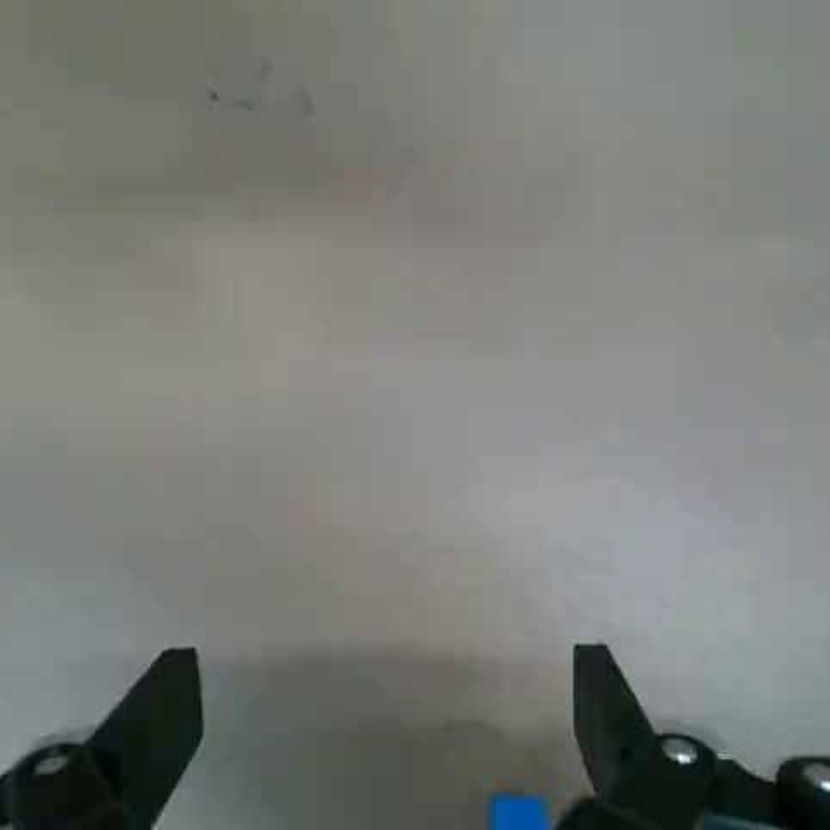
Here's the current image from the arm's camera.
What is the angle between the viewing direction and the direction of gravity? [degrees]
16
